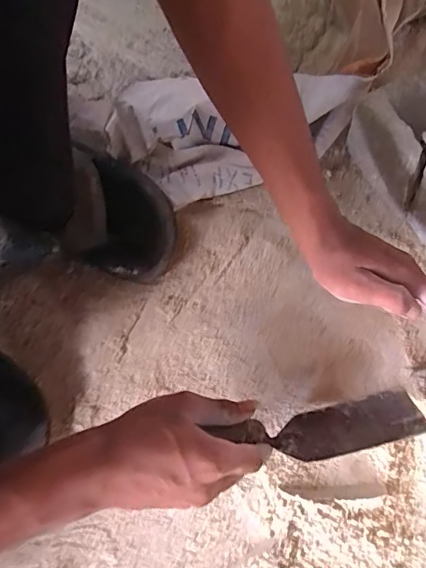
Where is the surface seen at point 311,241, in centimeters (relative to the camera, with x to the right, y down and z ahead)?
(8.4, -3.8, 38.0)

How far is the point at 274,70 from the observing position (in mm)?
295

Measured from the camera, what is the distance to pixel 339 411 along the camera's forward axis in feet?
1.439

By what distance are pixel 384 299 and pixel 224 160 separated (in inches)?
9.81

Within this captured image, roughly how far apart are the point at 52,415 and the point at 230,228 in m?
0.252

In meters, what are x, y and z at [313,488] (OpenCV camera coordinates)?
(0.093, 0.177, 0.438)

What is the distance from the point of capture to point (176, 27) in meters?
0.322

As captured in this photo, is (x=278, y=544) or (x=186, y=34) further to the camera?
(x=278, y=544)

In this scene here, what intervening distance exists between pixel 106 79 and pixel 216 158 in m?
0.144

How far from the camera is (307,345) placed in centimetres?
47.7

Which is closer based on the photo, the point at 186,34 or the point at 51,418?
the point at 186,34

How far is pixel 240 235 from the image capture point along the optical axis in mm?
518

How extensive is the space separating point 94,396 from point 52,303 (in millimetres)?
107

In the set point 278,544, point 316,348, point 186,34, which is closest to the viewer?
point 186,34

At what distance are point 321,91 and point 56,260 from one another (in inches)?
13.46

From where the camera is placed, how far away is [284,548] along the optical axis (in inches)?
16.76

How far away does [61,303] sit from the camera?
1.738 ft

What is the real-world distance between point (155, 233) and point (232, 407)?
0.203 m

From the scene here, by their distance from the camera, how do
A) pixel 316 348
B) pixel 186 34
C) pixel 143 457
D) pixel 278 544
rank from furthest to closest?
pixel 316 348
pixel 278 544
pixel 143 457
pixel 186 34

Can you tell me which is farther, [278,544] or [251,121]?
[278,544]

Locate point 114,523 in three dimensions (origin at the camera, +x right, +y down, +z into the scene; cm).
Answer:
(-7.9, 20.4, 46.6)

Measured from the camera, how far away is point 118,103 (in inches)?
20.03

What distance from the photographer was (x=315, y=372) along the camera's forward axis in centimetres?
46.7
